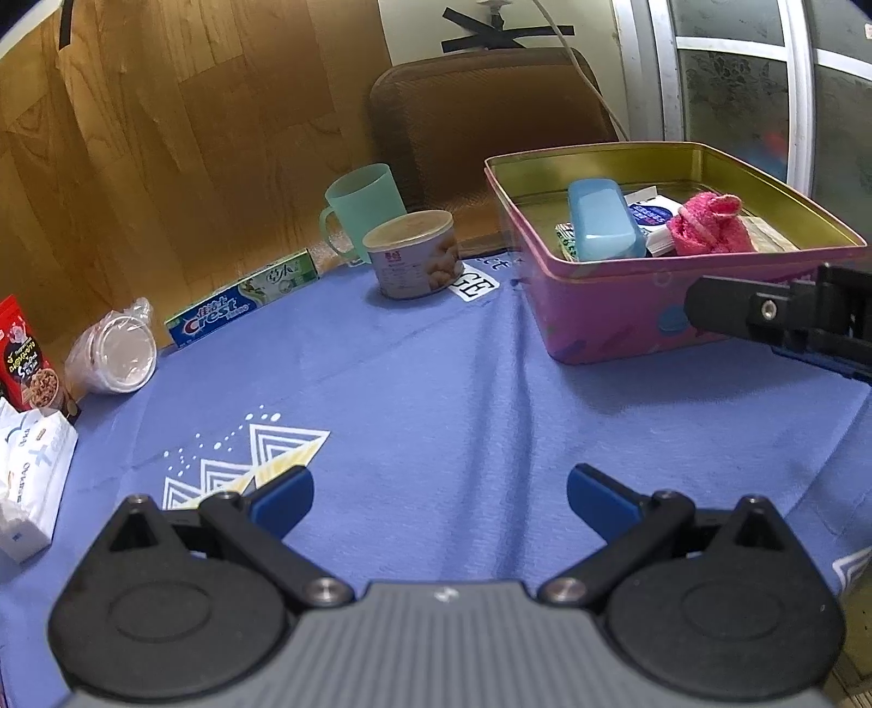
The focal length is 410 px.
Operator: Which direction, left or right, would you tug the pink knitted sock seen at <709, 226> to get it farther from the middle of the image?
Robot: right
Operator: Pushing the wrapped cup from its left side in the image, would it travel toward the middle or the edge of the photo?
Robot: the middle
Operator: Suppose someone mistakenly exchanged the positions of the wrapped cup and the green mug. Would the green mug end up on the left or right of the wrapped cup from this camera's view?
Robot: left
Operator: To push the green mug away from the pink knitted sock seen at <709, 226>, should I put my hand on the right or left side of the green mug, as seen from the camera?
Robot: right
